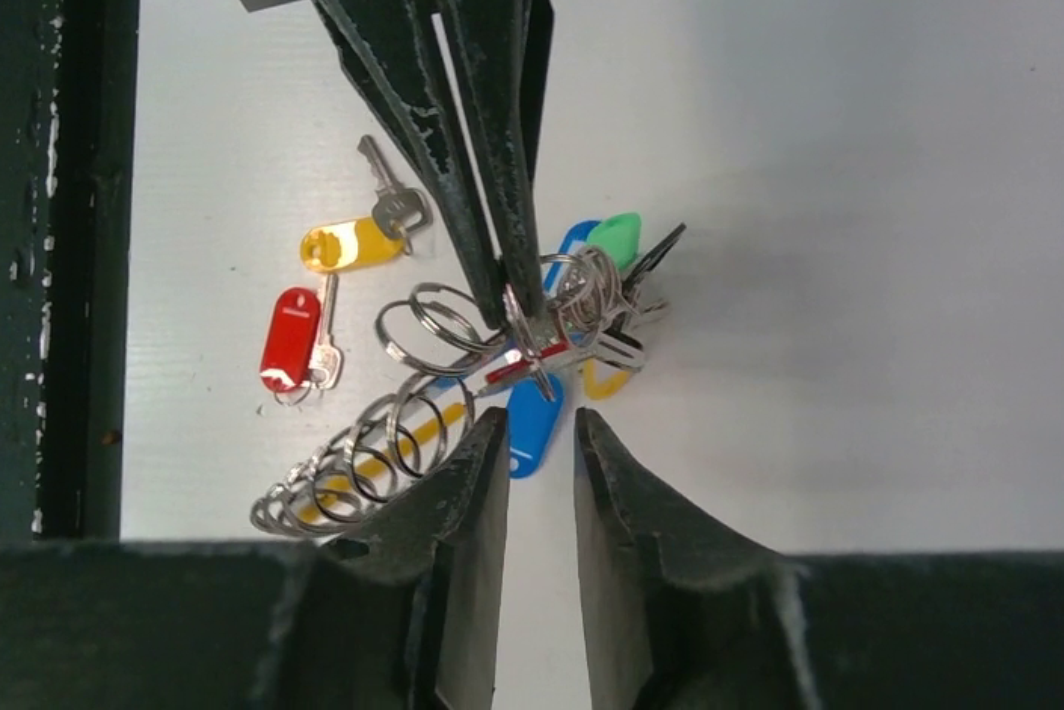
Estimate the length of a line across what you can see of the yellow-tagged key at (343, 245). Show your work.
Real span ~ 4.2 cm
Edge pixels: (300, 253), (388, 238)
Apparent span = sqrt((388 - 300)**2 + (253 - 238)**2) = 89 px
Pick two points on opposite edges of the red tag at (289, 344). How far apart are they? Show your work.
Real span ~ 4.8 cm
Edge pixels: (278, 391), (303, 288)
Apparent span = sqrt((303 - 278)**2 + (391 - 288)**2) = 106 px
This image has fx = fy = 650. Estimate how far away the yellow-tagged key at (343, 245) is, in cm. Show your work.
Depth = focal length * real span / apparent span = 650 * 4.2 / 89 = 30.7 cm
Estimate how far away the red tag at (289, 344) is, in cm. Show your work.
Depth = focal length * real span / apparent span = 650 * 4.8 / 106 = 29.4 cm
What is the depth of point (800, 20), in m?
0.28
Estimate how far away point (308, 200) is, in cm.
30.3
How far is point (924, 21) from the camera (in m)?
0.28
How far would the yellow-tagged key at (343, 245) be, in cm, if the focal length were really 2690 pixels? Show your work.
Depth = focal length * real span / apparent span = 2690 * 4.2 / 89 = 126.9 cm
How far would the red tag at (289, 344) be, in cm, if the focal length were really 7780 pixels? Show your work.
Depth = focal length * real span / apparent span = 7780 * 4.8 / 106 = 352.3 cm
